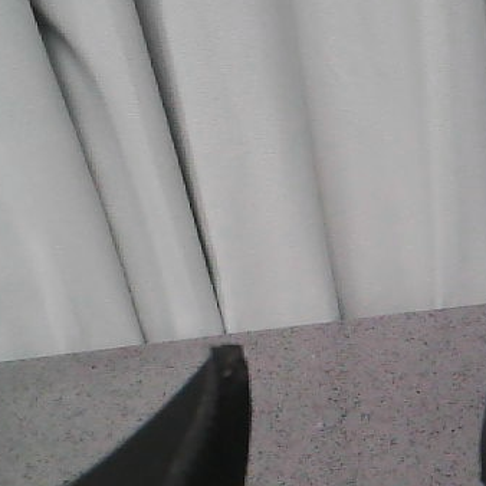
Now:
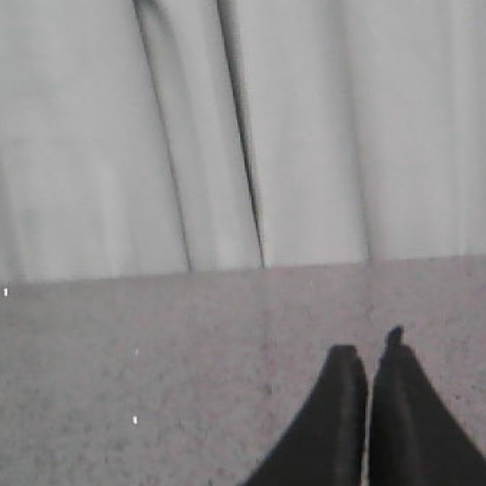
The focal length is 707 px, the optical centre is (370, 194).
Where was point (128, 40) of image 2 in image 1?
[47, 104]
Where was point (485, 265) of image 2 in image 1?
[465, 326]
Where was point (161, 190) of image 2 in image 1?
[104, 262]
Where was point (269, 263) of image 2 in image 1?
[231, 330]
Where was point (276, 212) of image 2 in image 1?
[236, 277]
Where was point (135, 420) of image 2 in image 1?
out of view
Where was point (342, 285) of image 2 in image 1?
[313, 366]
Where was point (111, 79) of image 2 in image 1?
[31, 149]
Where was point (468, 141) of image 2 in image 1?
[444, 196]
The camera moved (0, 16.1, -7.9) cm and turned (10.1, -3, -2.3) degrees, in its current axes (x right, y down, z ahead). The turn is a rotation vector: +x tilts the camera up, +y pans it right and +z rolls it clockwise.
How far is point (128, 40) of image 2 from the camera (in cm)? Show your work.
Match in image 1: (47, 104)
Lens distortion: small
Corrected for the turn = (47, 104) rotated by (-10.1, 3, 2.3) degrees = (94, 218)
Shift in y = 218 - 40 = 178 px
Pixels from centre = 218 - 194 = 24 px
Depth = (focal length * move down - pixels from centre * move ahead) / shift = (707 * 16.1 - 24 * (-7.9)) / 178 = (11382.7 - (-189.6)) / 178 = 11572.3 / 178 = 65.0 cm
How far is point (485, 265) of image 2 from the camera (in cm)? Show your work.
Match in image 1: (465, 326)
Lens distortion: small
Corrected for the turn = (465, 326) rotated by (-10.1, 3, 2.3) degrees = (501, 467)
Shift in y = 467 - 265 = 202 px
Pixels from centre = 467 - 194 = 273 px
Depth = (focal length * move down - pixels from centre * move ahead) / shift = (707 * 16.1 - 273 * (-7.9)) / 202 = (11382.7 - (-2156.7)) / 202 = 13539.4 / 202 = 67.0 cm
